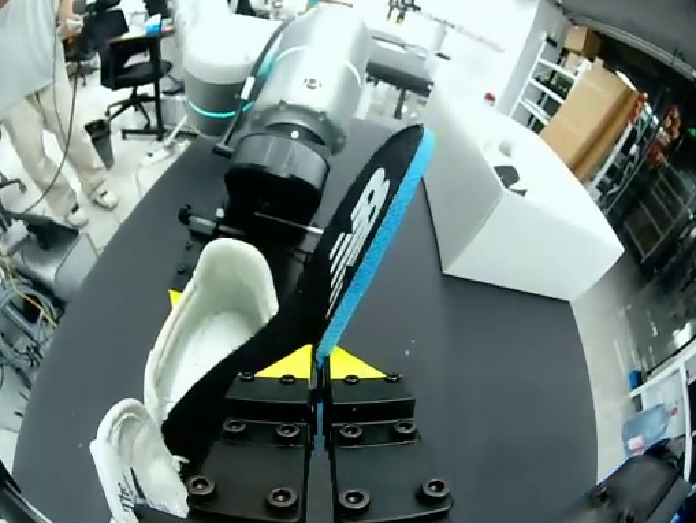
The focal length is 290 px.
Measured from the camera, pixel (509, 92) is 3.56 m away.
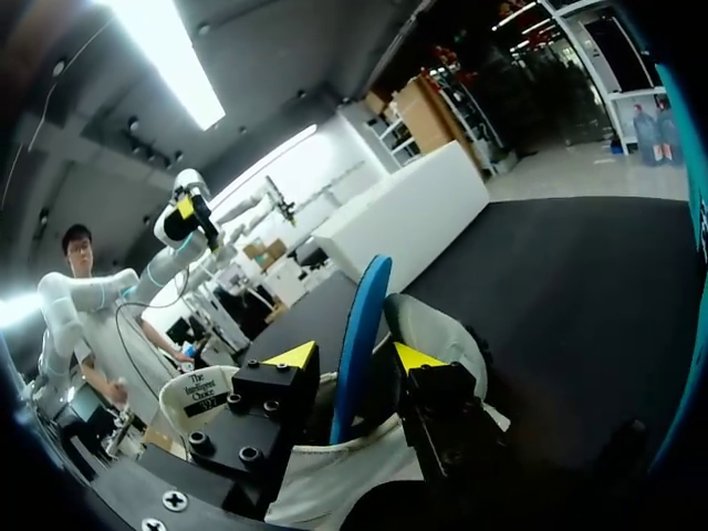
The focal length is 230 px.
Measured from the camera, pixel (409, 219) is 0.36 m away.
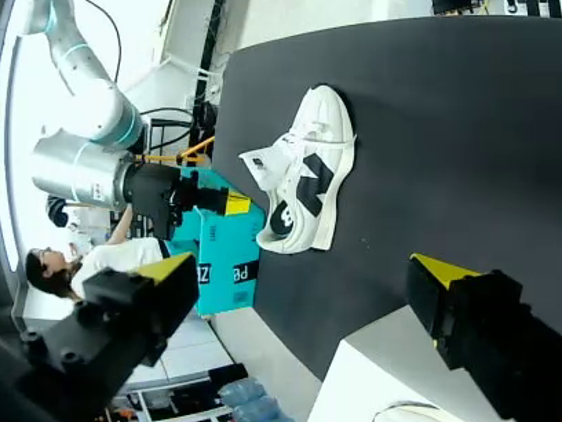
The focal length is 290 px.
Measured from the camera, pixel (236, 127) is 0.80 m away.
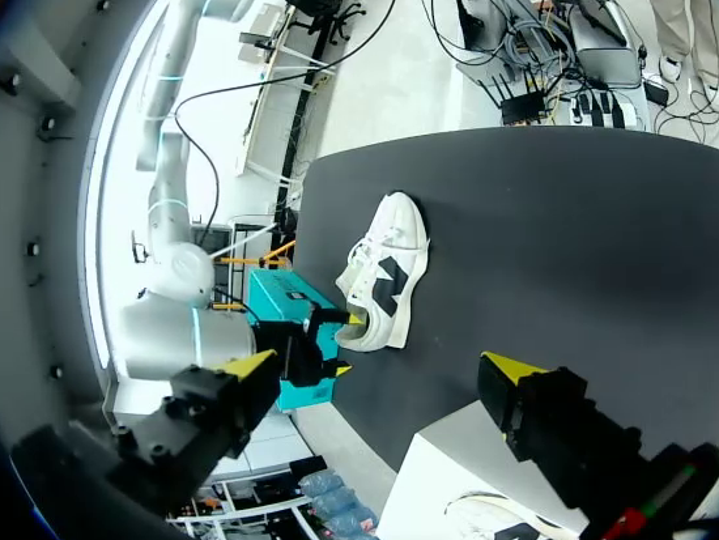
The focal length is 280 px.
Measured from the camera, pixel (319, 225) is 0.81 m away.
